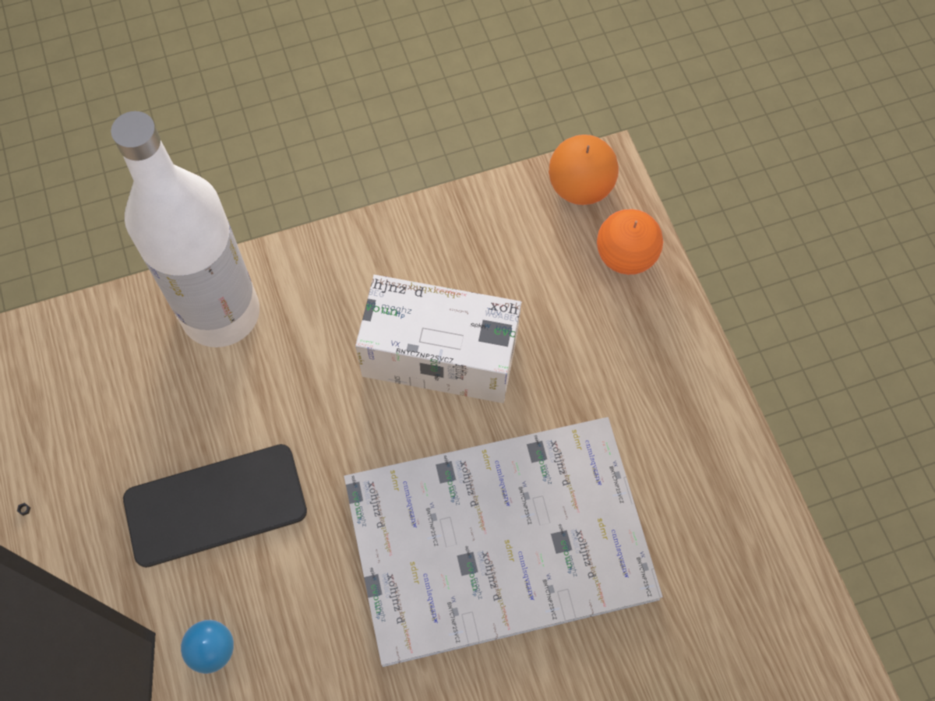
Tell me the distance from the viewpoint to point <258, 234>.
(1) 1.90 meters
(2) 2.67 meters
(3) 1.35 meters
(1) 1.90 meters
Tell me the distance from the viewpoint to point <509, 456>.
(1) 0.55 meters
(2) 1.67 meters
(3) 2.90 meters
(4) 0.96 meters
(4) 0.96 meters
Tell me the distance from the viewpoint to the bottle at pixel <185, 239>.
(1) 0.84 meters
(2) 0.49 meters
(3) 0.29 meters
(1) 0.84 meters
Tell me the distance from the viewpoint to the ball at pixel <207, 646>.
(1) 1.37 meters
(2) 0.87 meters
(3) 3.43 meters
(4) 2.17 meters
(2) 0.87 meters
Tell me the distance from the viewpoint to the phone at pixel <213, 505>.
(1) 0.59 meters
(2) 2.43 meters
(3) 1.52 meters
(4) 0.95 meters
(4) 0.95 meters
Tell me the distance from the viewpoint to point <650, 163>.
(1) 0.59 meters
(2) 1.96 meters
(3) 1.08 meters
(2) 1.96 meters
